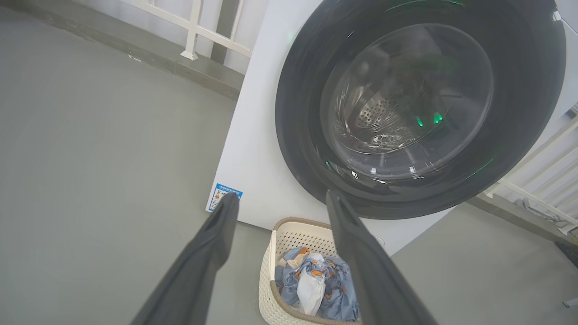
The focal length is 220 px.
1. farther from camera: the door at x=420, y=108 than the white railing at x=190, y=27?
No.
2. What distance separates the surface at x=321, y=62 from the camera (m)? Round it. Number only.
0.36
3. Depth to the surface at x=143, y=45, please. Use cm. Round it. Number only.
105
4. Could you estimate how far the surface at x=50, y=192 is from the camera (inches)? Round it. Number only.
19
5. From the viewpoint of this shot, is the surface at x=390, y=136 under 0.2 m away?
No.
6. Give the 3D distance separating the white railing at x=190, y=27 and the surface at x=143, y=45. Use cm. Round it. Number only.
24
